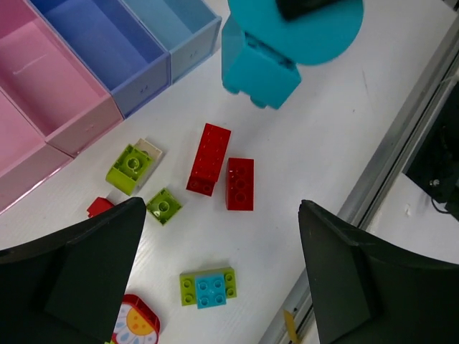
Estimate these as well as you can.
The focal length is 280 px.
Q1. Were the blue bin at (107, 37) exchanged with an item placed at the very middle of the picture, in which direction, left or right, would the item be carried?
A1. left

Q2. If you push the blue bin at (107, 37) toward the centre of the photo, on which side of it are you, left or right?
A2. left

